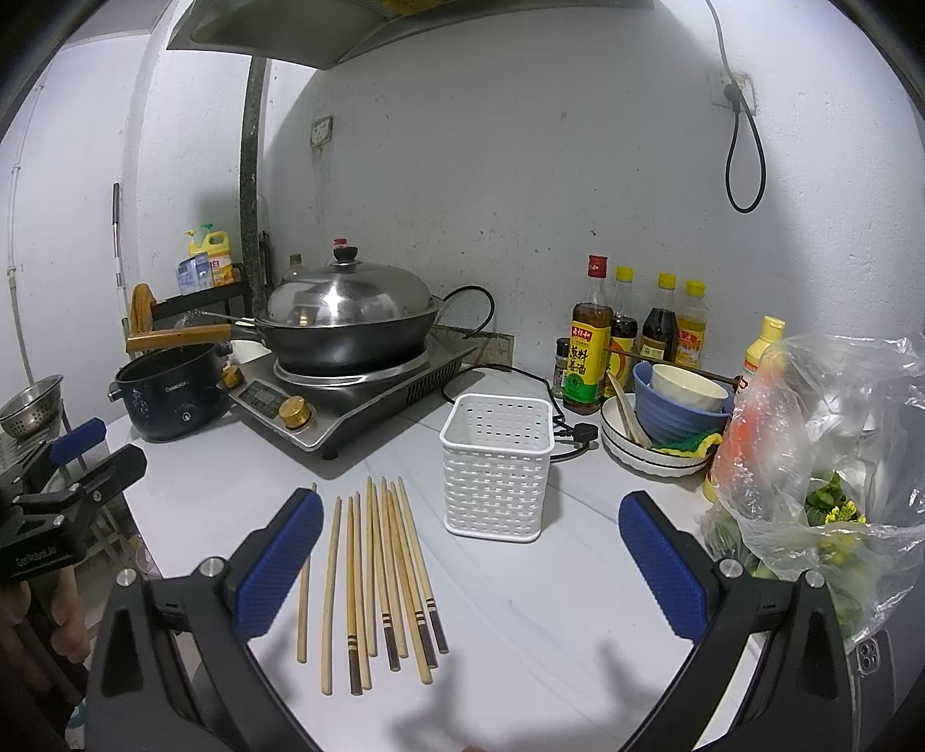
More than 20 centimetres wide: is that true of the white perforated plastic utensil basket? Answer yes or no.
No.
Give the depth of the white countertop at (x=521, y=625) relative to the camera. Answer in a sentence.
From the viewpoint of this photo, the white countertop is 24.8 centimetres away.
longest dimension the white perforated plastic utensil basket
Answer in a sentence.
Measured along its longest side, the white perforated plastic utensil basket is about 15.4 centimetres.
